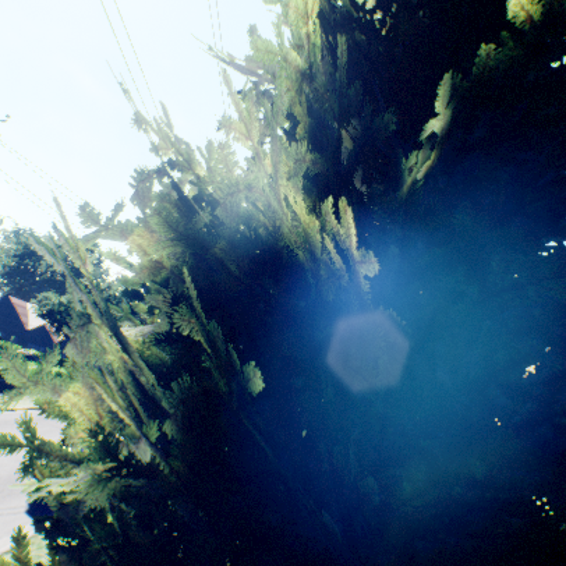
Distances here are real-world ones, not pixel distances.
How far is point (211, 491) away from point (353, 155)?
1.10 meters

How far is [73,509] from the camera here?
225 cm

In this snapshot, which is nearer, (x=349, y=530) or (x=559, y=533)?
(x=559, y=533)

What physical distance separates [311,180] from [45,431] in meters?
25.5

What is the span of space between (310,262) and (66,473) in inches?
69.1

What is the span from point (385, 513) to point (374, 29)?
7.10 ft

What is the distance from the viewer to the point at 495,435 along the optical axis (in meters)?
1.44

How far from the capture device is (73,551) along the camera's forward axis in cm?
207

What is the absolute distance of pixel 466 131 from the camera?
152 cm

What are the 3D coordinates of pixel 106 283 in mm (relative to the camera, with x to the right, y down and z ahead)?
(-23804, -265, 61874)

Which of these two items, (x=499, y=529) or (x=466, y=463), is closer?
(x=466, y=463)

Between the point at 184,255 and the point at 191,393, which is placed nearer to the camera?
the point at 191,393

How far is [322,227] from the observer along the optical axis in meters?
1.36

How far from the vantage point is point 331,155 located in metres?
1.68

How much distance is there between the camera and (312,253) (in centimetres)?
133

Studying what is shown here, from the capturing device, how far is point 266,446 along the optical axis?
1.05m

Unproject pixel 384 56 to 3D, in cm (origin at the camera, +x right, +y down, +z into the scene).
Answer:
(55, -124, 230)

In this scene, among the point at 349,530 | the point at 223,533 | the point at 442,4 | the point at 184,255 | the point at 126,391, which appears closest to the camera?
the point at 223,533

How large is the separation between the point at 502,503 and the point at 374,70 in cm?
213

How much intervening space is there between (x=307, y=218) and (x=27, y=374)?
1.18m

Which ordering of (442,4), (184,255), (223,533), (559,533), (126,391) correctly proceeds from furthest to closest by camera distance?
(442,4)
(184,255)
(126,391)
(559,533)
(223,533)

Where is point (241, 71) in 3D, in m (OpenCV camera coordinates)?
(-0.26, -1.34, 2.70)

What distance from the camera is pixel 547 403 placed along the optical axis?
154cm
